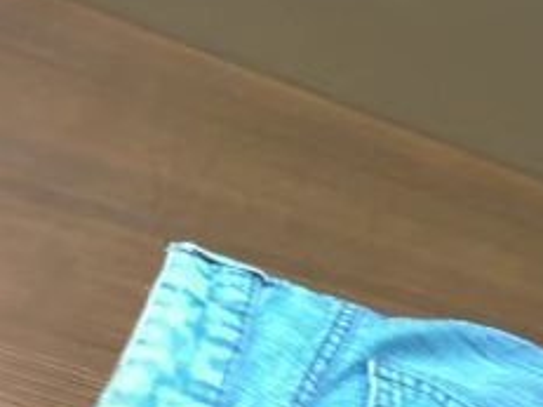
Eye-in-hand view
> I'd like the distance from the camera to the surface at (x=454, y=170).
Roughly 57.8 cm
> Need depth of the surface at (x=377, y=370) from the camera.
Roughly 36.2 cm
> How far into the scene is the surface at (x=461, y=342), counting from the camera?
Roughly 39.7 cm
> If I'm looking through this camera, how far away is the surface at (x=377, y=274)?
Roughly 43.7 cm
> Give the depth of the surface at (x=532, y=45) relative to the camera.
Roughly 55.1 cm
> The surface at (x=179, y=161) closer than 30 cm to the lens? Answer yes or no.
No
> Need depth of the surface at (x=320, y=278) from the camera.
Roughly 41.7 cm
